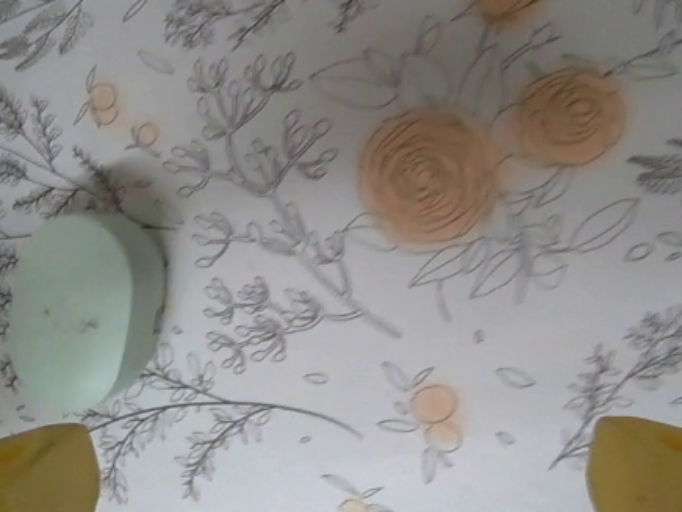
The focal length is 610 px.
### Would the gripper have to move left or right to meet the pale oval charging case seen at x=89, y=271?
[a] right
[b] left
b

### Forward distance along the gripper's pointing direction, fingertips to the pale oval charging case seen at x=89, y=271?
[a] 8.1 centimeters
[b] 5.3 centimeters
a

